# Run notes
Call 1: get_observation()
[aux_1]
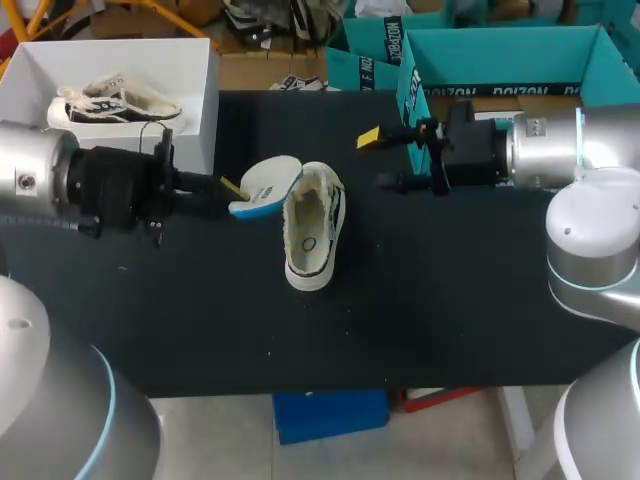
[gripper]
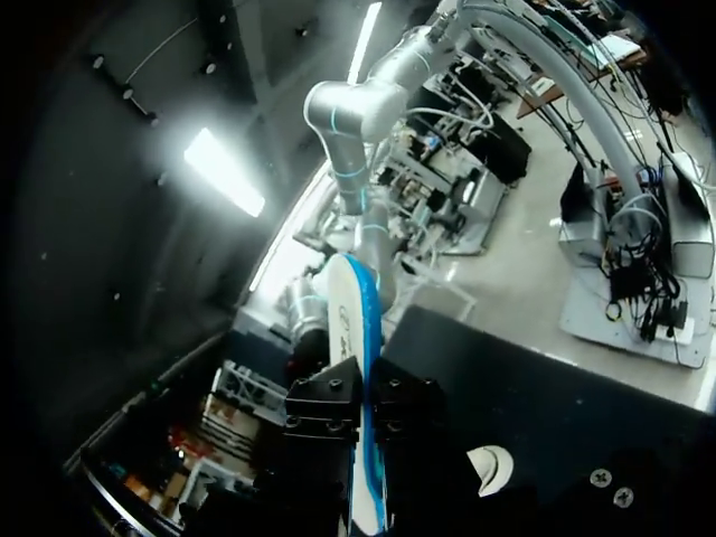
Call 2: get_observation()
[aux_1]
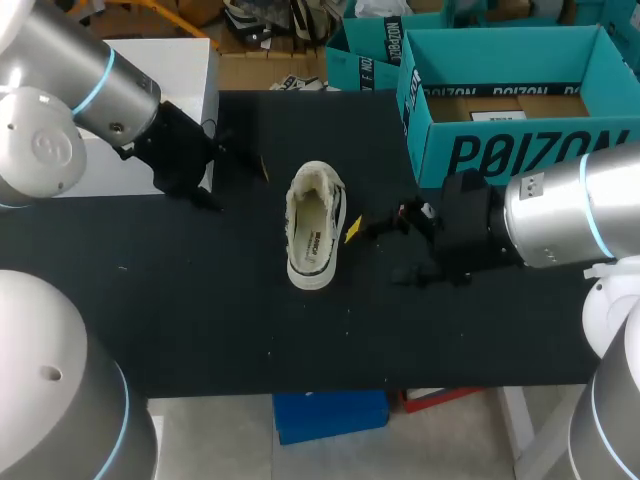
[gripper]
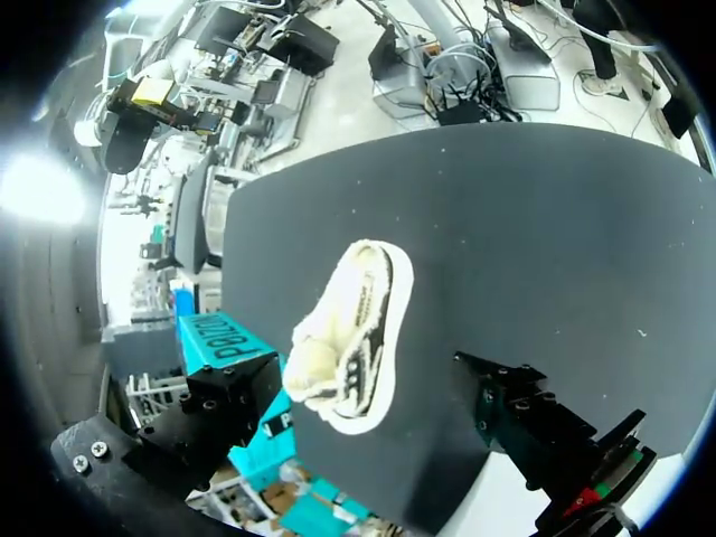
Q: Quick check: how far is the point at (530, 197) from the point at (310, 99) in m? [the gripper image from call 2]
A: 2.06
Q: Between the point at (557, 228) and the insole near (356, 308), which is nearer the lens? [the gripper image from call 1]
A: insole near (356, 308)
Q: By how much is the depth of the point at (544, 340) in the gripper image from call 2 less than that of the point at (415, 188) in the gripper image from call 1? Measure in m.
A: 3.49
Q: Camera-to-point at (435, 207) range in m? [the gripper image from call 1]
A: 2.31
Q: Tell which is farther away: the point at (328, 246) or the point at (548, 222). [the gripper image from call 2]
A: point at (328, 246)
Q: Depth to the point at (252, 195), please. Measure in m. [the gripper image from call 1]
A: 2.42
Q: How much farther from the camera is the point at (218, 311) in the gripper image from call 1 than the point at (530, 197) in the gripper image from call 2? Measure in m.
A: 4.15
